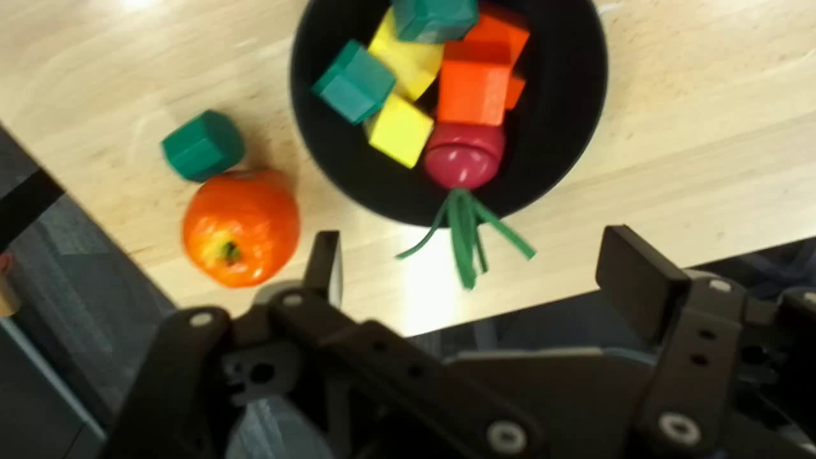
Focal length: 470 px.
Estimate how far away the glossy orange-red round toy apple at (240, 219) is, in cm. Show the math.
Actual size: about 7.6 cm
Edges: (238, 172), (244, 286)
Size in the image = sqrt((244 - 238)^2 + (286 - 172)^2) = 114 px
Depth = focal length * actual size / size in the image = 470 * 7.6 / 114 = 31.3 cm
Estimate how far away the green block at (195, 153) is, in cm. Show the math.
Actual size: about 5.1 cm
Edges: (173, 168), (236, 127)
Size in the image = sqrt((236 - 173)^2 + (168 - 127)^2) = 75 px
Depth = focal length * actual size / size in the image = 470 * 5.1 / 75 = 32.0 cm
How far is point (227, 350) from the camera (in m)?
0.097
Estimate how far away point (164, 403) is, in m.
0.078
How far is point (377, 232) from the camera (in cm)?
39.7
